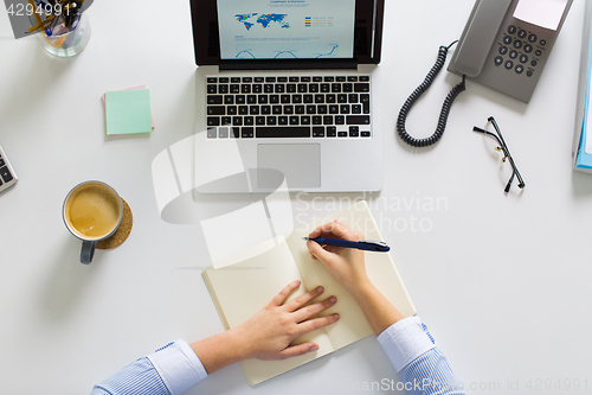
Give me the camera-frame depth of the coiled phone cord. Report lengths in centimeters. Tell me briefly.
92.1cm or so.
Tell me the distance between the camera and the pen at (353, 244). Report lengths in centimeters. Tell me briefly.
I'd say 84.6cm.
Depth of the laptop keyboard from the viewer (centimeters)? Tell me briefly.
90.9cm.
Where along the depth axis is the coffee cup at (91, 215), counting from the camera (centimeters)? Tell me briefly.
Roughly 86.0cm from the viewpoint.
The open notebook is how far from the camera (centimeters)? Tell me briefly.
Depth: 89.0cm.
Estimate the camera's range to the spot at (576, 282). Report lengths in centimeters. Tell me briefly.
Approximately 88.9cm.
